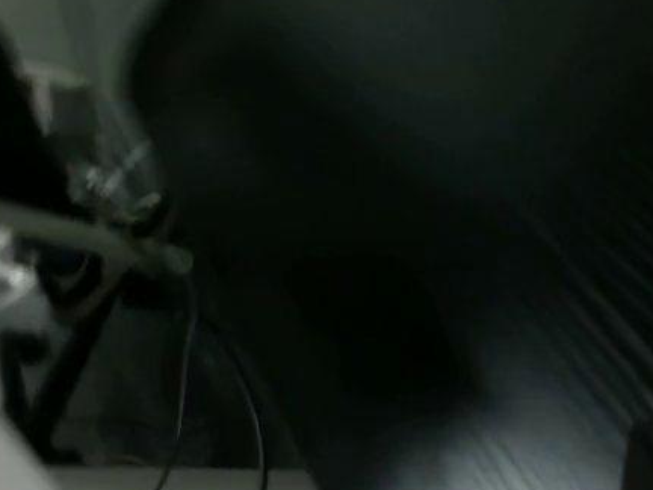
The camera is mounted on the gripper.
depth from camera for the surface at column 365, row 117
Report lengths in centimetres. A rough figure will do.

37

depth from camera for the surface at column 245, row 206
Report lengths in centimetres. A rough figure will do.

42

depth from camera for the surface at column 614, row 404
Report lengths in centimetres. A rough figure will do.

27

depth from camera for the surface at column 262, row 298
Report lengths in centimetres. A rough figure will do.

40

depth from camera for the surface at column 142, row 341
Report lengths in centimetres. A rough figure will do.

163

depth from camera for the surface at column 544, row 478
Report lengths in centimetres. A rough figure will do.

28

